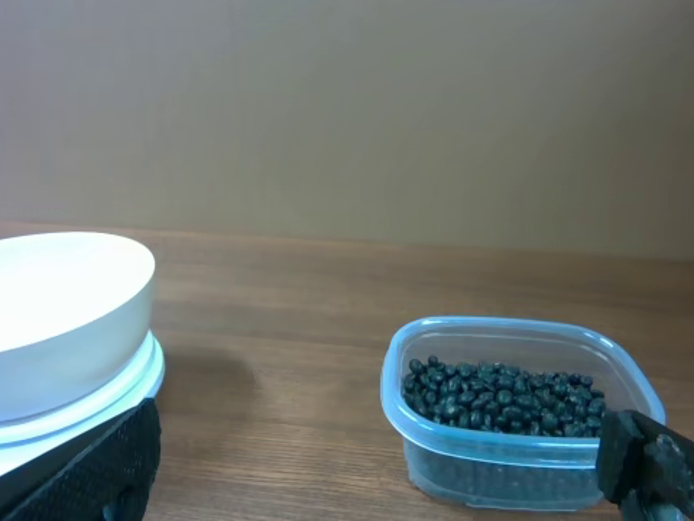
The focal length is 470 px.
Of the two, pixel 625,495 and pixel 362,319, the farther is pixel 362,319.
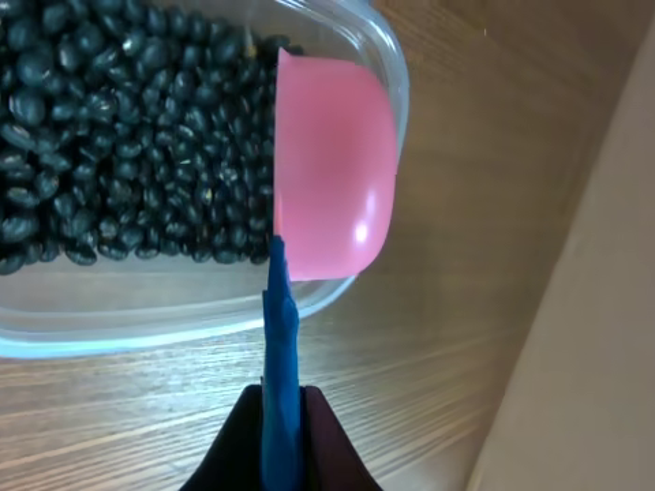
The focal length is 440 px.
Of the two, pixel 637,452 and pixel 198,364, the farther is pixel 637,452.
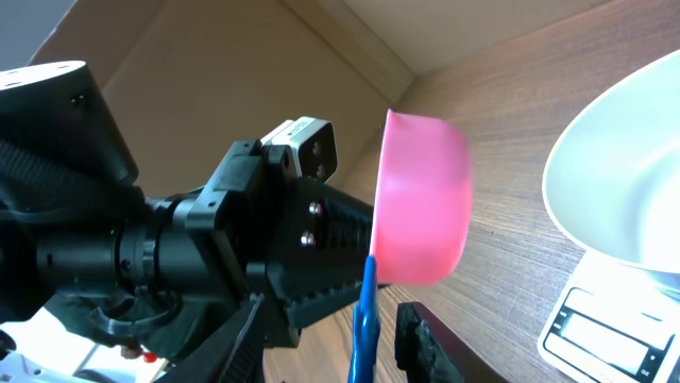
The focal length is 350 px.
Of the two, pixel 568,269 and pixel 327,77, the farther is pixel 327,77.
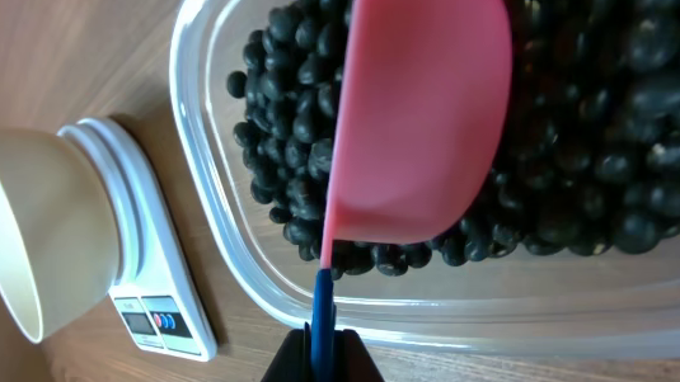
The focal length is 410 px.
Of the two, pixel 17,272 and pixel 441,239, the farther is pixel 17,272.
